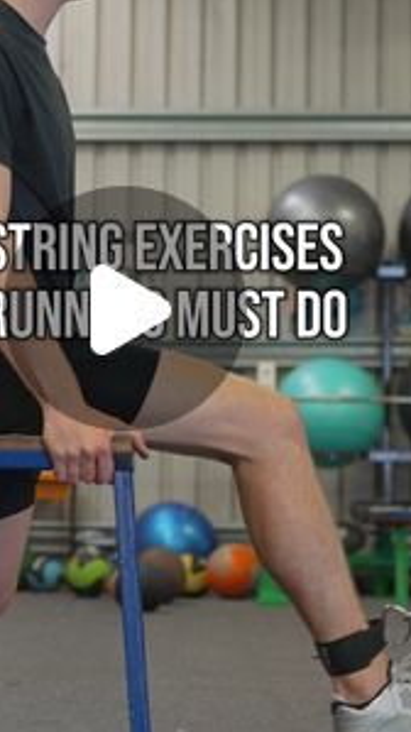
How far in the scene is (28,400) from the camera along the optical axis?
8.54 feet

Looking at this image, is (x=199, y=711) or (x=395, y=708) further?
(x=199, y=711)

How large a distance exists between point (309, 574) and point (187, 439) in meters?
0.26

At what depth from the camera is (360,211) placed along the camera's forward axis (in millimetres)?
8266

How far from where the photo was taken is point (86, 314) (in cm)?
261

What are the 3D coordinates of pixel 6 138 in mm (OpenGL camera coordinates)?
(-298, 340, -2563)

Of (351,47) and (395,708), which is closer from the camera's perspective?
(395,708)

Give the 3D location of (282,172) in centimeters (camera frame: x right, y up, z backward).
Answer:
(40, 101, -902)

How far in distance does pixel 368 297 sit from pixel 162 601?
2.18m

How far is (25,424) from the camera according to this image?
103 inches

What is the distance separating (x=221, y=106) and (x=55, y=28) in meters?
0.98

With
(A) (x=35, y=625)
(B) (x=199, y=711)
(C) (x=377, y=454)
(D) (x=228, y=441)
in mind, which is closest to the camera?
(D) (x=228, y=441)

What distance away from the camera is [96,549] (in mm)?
8480

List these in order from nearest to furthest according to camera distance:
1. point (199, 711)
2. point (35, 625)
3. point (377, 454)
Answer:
1. point (199, 711)
2. point (35, 625)
3. point (377, 454)

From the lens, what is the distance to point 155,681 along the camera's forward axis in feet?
16.3

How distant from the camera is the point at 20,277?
2.53m

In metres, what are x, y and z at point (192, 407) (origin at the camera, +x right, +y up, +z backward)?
(-0.02, -0.06, -2.53)

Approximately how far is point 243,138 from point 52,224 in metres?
6.36

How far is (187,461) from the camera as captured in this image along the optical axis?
907cm

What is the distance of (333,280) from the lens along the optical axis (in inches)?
327

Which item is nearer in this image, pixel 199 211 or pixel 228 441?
pixel 228 441

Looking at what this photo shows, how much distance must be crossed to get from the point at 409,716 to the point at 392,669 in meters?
0.07

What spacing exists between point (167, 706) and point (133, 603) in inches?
77.4
